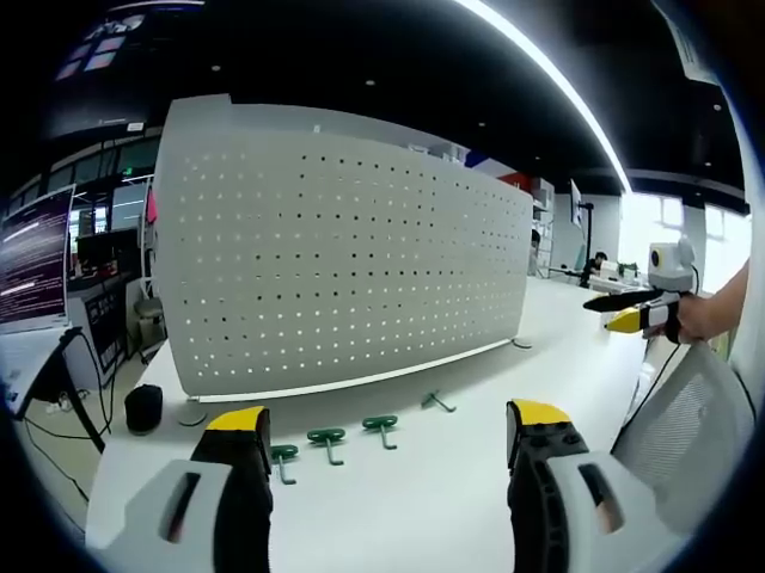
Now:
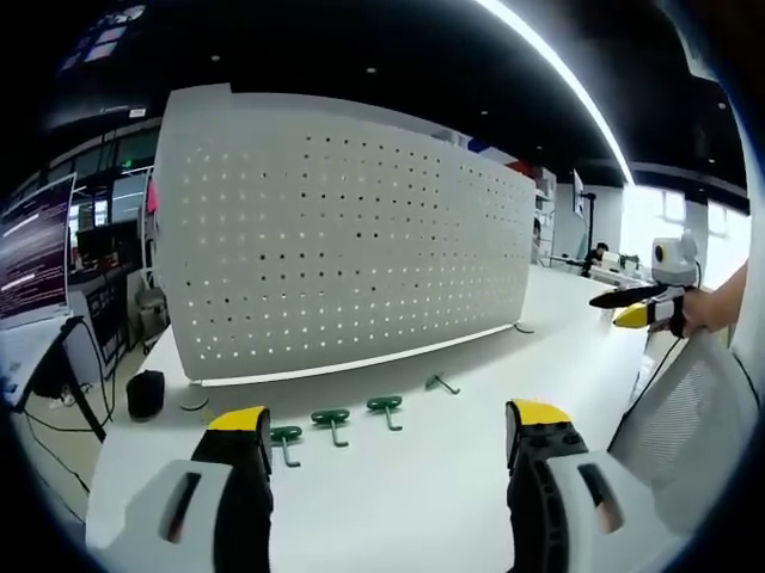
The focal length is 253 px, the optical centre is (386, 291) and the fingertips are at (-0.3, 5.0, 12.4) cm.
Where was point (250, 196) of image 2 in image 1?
[246, 215]
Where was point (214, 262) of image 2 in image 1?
[211, 280]
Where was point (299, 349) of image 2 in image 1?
[295, 367]
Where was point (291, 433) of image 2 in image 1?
[287, 452]
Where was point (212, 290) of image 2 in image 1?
[208, 309]
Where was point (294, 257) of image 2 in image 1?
[290, 276]
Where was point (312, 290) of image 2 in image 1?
[308, 310]
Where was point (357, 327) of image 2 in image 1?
[354, 346]
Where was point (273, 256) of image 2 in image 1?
[269, 275]
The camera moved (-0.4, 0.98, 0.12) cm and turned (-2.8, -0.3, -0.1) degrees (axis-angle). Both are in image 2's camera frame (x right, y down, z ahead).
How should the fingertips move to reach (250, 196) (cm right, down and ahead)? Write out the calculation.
Same point in image 1: (246, 215)
Lens distortion: too large to triangulate
Depth by eye ≈ 25.7 cm
Right of the camera ≈ -16.3 cm
Down from the camera ≈ -11.4 cm
From the fingertips = (right, down, depth) - fingertips = (-16.3, -11.4, 25.7) - (-0.3, 5.0, 12.4) = (-16.0, -16.4, 13.3) cm
Between the fingers? no
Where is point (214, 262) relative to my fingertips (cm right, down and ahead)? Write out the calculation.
Same point in image 1: (211, 280)
Lens distortion: too large to triangulate
Depth by eye ≈ 25.6 cm
Right of the camera ≈ -20.9 cm
Down from the camera ≈ -3.6 cm
From the fingertips = (right, down, depth) - fingertips = (-20.9, -3.6, 25.6) - (-0.3, 5.0, 12.4) = (-20.6, -8.6, 13.2) cm
Between the fingers? no
